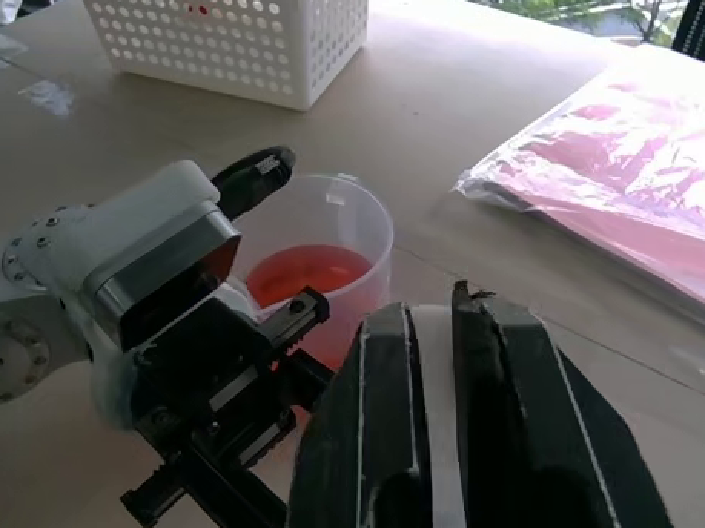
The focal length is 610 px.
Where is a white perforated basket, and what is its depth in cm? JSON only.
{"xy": [209, 0], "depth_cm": 49.2}
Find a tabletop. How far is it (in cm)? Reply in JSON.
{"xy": [524, 252], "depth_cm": 44.1}
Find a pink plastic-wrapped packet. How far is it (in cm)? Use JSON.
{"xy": [678, 212], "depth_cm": 44.7}
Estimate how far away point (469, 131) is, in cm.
53.9
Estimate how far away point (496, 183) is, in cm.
47.7
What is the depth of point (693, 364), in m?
0.375
